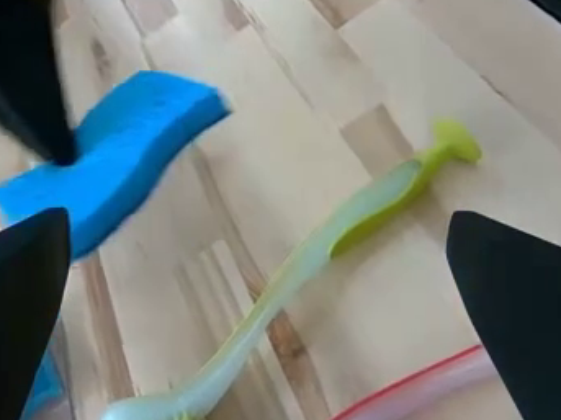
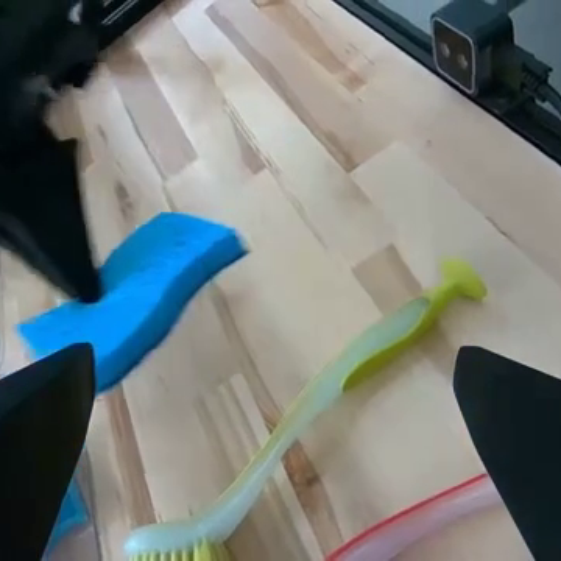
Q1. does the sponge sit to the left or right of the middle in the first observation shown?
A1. left

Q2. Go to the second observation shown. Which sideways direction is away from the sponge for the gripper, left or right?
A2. right

